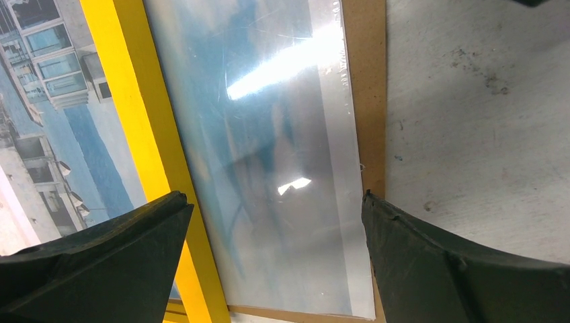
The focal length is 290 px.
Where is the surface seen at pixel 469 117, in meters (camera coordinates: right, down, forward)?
(0.085, -0.022, 0.131)

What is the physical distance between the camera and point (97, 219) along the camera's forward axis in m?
0.227

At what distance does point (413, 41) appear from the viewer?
0.415 feet

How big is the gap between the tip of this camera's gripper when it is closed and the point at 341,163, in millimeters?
41

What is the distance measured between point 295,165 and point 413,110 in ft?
0.216

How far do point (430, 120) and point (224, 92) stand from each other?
0.105 metres

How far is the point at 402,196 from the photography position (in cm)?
15.3

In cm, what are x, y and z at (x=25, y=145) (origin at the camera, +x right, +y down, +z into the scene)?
(-19.6, -1.5, 21.9)

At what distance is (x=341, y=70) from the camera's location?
0.451 ft

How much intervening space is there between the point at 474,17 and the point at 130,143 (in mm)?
175

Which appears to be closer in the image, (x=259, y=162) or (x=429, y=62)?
(x=429, y=62)

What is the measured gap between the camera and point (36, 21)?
0.571 feet

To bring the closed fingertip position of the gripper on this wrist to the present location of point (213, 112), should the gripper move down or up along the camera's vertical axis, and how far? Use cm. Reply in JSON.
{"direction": "up", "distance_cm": 4.6}

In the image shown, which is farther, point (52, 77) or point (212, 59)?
point (52, 77)

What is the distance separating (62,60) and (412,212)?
22.7cm

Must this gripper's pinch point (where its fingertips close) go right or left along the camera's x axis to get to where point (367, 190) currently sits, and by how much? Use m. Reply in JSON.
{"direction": "right", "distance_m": 0.049}

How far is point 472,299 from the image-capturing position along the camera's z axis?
6.1 cm

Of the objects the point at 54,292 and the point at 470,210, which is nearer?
the point at 54,292

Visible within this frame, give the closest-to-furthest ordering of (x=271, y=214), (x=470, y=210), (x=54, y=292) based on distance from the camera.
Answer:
(x=54, y=292)
(x=470, y=210)
(x=271, y=214)

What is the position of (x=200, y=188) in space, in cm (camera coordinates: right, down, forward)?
(-5.3, 1.5, 18.7)

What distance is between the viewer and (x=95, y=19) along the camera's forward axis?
0.139m

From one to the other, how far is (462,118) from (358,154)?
0.163ft

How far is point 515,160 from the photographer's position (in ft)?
0.432

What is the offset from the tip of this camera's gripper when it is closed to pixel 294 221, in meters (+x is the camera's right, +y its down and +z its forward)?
(0.012, 0.017, 0.027)

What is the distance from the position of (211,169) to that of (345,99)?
0.090 m

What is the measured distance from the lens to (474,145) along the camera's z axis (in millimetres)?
135

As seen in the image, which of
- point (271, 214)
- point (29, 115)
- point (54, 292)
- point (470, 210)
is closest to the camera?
point (54, 292)
